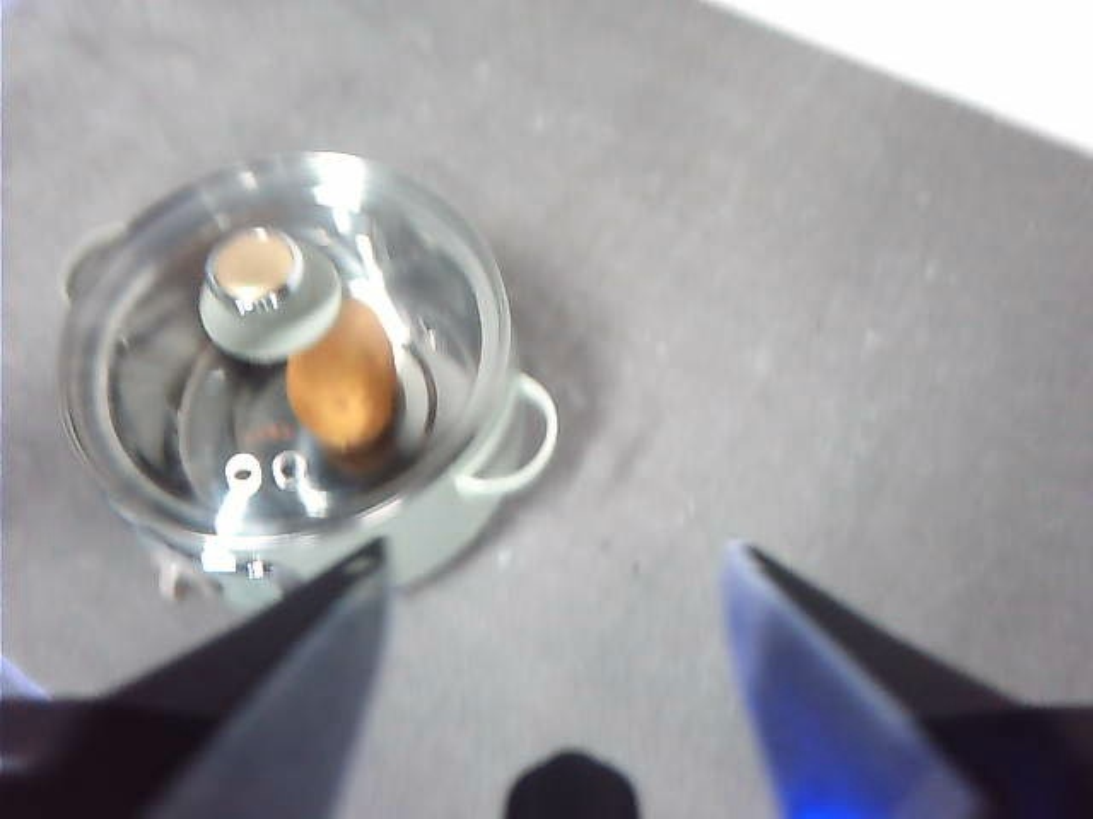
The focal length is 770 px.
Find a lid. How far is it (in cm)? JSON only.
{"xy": [286, 350], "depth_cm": 38.5}
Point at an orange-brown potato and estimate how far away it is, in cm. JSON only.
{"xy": [339, 383], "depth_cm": 44.6}
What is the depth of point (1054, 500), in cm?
52.5
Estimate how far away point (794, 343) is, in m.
0.580
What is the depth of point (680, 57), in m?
0.717
